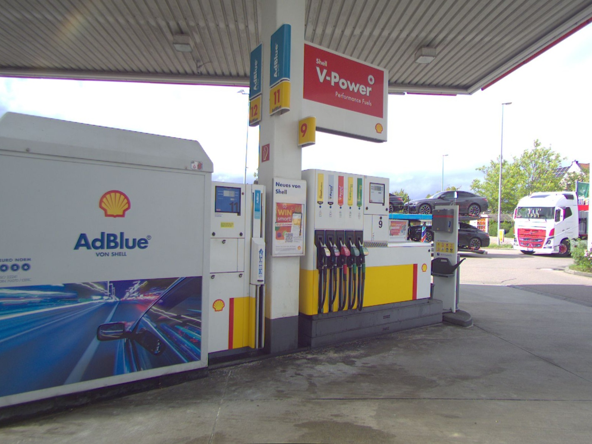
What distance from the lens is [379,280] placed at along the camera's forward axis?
201 inches

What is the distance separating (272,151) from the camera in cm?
417

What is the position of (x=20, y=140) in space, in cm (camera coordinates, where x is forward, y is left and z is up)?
(275, 211, 60)

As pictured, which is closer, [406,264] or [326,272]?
[326,272]

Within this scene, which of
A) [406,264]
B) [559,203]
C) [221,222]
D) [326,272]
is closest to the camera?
[221,222]

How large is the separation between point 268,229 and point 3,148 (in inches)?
95.5

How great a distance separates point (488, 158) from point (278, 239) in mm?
76743

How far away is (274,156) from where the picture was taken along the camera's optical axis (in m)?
4.21

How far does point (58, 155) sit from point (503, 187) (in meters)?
67.3

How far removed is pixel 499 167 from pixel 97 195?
8860 centimetres

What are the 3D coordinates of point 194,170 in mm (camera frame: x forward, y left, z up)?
(3536, 992, 483)

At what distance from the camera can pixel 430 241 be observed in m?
6.44

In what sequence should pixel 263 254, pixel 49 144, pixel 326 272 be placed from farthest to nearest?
pixel 326 272
pixel 263 254
pixel 49 144

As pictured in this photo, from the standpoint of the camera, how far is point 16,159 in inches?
108

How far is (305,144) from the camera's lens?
14.4 feet

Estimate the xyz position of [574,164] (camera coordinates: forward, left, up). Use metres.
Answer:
(61.66, -46.42, 9.30)

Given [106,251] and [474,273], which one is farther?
[474,273]

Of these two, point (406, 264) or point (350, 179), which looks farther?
point (406, 264)

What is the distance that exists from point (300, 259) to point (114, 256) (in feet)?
7.12

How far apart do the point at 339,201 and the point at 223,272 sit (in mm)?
1758

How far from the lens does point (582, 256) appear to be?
1403cm

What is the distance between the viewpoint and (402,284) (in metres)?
5.38

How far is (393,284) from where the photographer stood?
526 cm
